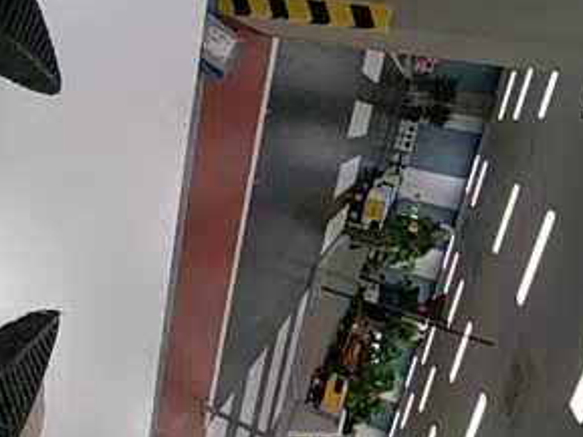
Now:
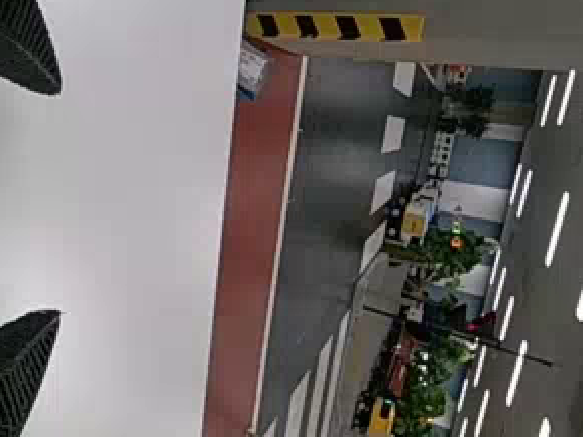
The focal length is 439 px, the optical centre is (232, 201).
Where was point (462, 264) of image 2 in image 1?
[418, 249]
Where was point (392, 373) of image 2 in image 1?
[347, 351]
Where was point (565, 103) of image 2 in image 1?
[522, 99]
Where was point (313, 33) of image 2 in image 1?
[285, 15]
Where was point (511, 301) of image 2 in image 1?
[460, 284]
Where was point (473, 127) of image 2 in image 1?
[436, 117]
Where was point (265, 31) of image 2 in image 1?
[236, 9]
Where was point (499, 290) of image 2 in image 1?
[450, 274]
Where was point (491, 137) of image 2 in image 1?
[452, 128]
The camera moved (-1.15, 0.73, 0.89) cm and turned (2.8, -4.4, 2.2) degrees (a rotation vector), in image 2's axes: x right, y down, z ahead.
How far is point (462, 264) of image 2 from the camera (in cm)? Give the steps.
Same point in image 1: (418, 249)
Lens distortion: small
Without the rotation = (418, 249) rotated by (-2.8, 4.4, -2.2) degrees = (463, 265)
Shift in x = 463 - 462 = 1 px, too small to triangulate
Depth ≈ 836.3 cm
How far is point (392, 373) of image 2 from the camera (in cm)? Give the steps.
Same point in image 1: (347, 351)
Lens distortion: small
Without the rotation = (347, 351) rotated by (-2.8, 4.4, -2.2) degrees = (393, 374)
Shift in x = 393 - 392 = 1 px, too small to triangulate
Depth ≈ 1059.4 cm
